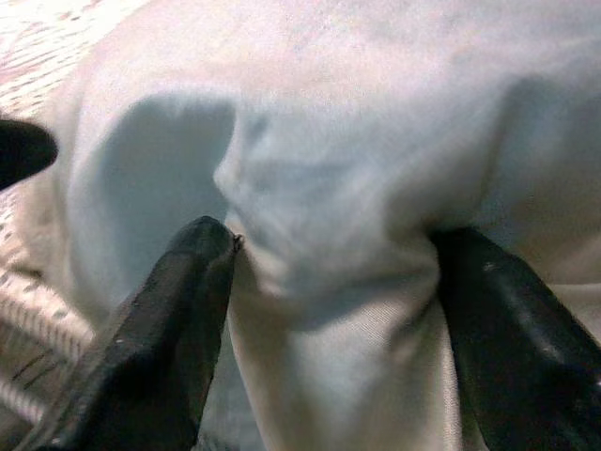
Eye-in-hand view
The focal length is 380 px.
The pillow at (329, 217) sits 0.074 metres from the camera.
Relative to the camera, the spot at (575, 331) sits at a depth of 0.059 metres.
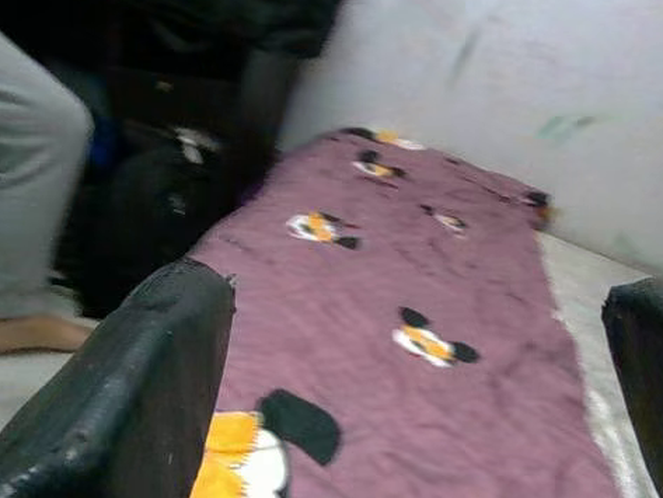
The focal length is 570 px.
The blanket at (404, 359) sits 0.759 metres from the camera.
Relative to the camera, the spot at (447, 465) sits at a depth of 0.596 metres.
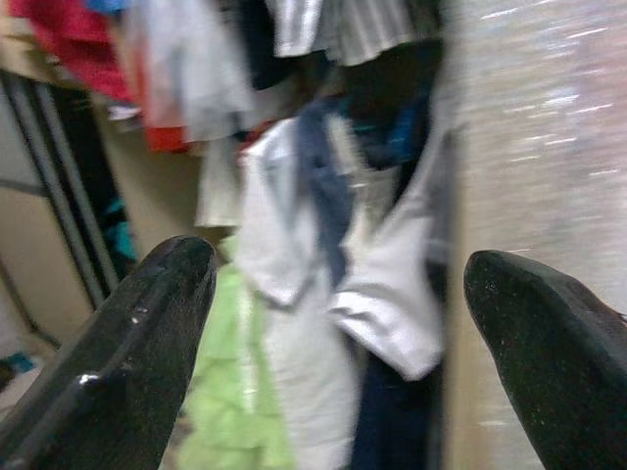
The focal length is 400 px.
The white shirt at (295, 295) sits 0.552 metres from the camera.
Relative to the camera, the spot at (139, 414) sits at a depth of 0.063 metres.
